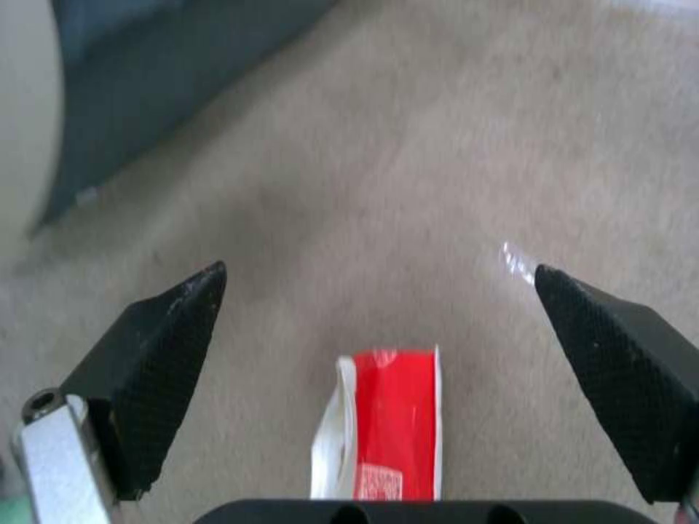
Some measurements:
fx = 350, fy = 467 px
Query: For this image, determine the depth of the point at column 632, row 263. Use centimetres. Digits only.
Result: 36
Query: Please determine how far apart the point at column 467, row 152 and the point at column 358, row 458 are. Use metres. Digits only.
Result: 0.33
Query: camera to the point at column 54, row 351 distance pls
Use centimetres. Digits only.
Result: 39
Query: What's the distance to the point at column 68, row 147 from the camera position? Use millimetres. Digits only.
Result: 356
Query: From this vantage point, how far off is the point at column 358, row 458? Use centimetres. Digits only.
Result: 27
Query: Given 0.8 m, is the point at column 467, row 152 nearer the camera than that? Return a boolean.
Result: True
